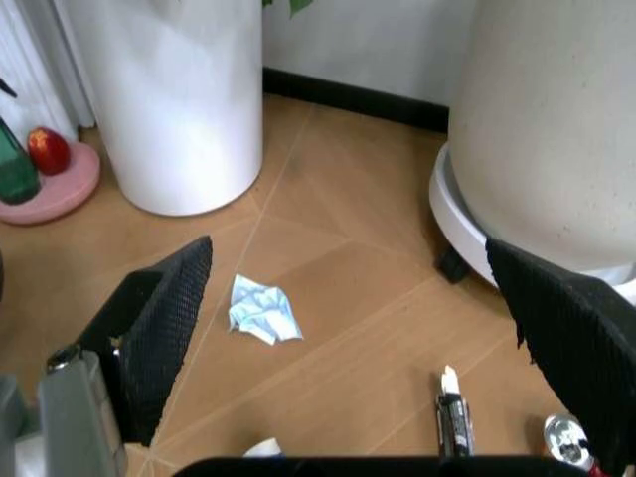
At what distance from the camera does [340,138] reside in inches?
35.68

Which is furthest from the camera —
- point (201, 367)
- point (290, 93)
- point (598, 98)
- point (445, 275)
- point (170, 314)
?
point (290, 93)

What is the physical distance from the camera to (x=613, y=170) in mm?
391

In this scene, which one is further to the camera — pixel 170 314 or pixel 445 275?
pixel 445 275

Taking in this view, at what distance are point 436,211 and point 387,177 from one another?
20.8cm

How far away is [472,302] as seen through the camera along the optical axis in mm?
599

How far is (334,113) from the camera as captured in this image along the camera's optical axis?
98.7 cm

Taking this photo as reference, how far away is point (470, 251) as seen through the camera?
22.03 inches

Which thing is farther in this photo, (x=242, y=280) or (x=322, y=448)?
(x=242, y=280)

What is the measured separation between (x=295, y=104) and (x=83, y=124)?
583 mm

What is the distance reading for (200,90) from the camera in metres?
0.562

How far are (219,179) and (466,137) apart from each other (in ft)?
1.560

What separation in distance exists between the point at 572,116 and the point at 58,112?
98.9cm

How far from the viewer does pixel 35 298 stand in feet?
1.835

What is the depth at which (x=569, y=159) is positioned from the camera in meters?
0.411

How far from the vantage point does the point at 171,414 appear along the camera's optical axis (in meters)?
0.460

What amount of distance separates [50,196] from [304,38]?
71.5cm

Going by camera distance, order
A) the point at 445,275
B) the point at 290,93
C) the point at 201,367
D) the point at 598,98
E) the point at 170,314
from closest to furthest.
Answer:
the point at 170,314
the point at 598,98
the point at 201,367
the point at 445,275
the point at 290,93

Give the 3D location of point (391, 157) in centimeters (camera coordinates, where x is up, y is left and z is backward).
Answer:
(16.8, -20.8, -86.5)

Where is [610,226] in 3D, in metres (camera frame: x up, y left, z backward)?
(0.015, -0.400, -0.426)

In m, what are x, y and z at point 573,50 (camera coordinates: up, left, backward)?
(0.168, -0.306, -0.373)

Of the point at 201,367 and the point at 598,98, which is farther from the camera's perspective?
the point at 201,367

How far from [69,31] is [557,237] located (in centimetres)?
83.3
